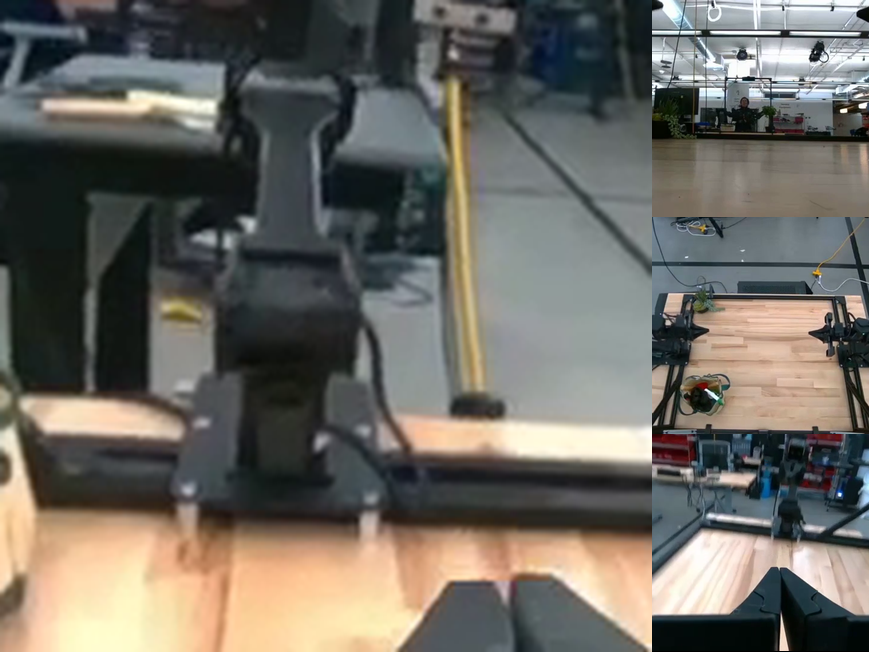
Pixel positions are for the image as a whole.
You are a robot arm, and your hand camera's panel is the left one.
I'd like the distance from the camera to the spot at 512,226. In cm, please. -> 539.8
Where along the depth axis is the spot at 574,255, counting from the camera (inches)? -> 198.6
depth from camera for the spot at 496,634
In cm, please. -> 9.0
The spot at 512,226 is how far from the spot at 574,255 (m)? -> 0.428
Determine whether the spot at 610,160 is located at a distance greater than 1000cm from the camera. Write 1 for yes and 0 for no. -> 0
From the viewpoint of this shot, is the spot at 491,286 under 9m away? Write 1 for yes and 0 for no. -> 1
